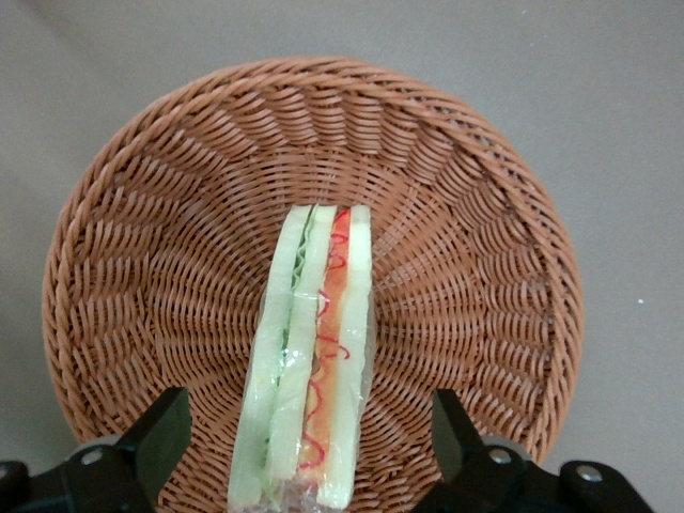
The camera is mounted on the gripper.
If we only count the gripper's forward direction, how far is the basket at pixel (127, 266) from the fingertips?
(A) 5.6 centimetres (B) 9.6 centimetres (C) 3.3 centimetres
B
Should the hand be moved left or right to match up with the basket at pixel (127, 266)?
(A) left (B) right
A
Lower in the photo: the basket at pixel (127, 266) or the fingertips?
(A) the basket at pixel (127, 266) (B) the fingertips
B
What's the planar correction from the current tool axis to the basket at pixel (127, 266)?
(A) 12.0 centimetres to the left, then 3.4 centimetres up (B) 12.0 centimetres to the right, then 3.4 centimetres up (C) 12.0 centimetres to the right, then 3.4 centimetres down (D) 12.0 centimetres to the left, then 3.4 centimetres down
A
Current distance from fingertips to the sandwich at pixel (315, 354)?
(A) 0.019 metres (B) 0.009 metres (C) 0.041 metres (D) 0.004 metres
A
